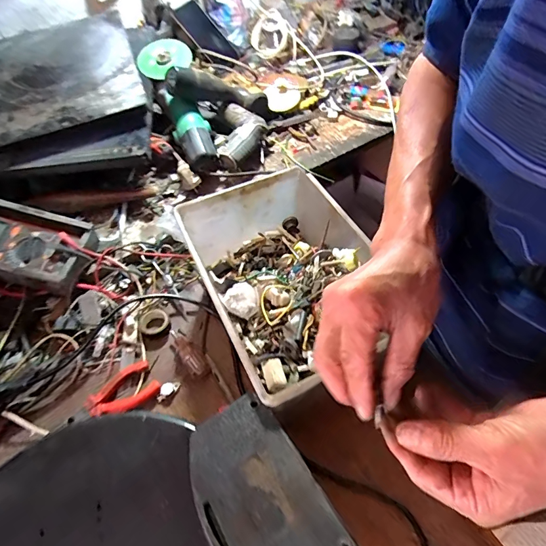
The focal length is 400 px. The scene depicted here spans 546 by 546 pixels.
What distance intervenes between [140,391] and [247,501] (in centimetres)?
24.4

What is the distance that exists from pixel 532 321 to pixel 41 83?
858 mm

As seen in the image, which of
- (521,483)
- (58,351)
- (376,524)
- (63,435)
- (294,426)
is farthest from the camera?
(58,351)

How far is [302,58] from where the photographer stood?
96.0cm

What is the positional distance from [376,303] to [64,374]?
451 millimetres

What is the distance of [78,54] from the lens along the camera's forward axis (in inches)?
31.38

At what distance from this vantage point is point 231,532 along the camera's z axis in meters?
0.32

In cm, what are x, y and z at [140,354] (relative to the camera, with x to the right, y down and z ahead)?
(-18.7, 11.6, 56.7)

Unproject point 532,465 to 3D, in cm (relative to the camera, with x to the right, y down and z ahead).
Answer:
(16.2, 12.0, 25.0)

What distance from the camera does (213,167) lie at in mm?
707

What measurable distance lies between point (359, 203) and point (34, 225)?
1193 millimetres

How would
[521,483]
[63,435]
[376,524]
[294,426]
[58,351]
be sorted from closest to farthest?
[521,483]
[63,435]
[376,524]
[294,426]
[58,351]

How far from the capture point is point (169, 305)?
0.61m

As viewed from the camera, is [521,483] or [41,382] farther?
[41,382]

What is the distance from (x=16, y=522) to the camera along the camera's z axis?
35.6 cm

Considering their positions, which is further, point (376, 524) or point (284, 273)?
point (284, 273)

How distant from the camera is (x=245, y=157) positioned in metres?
0.70

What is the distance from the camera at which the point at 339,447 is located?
0.49 meters

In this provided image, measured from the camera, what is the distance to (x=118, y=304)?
0.60m

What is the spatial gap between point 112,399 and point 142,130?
0.42 m

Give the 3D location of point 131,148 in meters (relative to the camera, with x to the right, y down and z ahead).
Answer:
(-0.228, -0.201, 0.647)

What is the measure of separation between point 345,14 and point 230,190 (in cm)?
70.5

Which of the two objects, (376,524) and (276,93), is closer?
(376,524)
